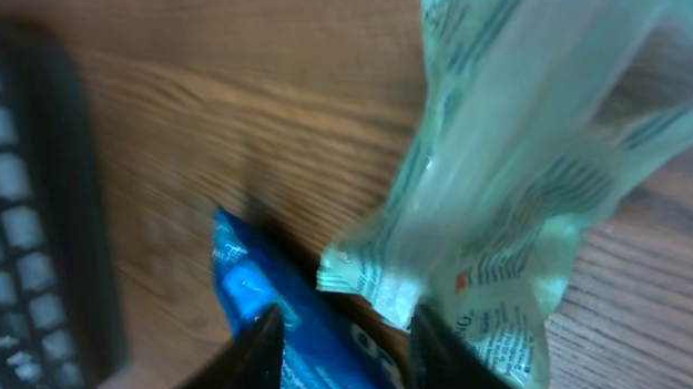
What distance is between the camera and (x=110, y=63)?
220 millimetres

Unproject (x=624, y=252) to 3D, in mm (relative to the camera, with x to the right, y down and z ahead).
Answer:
(81, 17, 105)

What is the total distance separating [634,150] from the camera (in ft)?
0.312

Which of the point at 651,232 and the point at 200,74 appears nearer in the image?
the point at 651,232

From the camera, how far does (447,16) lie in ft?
0.286

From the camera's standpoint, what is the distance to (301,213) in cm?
16.9

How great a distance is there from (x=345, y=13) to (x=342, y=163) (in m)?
0.056

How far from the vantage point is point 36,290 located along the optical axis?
259 mm

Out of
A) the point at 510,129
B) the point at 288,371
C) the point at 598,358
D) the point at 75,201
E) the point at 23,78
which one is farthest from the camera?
the point at 75,201

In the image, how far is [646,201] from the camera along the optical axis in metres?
0.098

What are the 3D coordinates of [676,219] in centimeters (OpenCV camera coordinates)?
(8.9, 0.7, 9.6)

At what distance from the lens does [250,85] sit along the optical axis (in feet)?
0.534

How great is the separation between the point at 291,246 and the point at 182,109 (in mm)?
96

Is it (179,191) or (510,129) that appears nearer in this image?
(510,129)

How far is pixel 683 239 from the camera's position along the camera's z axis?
3.80 inches

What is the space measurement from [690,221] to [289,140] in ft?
0.448

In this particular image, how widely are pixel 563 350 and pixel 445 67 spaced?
104 mm

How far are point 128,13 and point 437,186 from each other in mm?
204

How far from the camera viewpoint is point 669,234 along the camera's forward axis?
0.321 feet

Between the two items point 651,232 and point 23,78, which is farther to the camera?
point 23,78

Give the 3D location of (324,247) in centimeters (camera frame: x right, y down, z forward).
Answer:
(-1.0, 2.5, 16.7)

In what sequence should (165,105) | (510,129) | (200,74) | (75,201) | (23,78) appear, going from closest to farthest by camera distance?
1. (510,129)
2. (200,74)
3. (165,105)
4. (23,78)
5. (75,201)

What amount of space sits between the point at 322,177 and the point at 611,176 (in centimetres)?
10.2
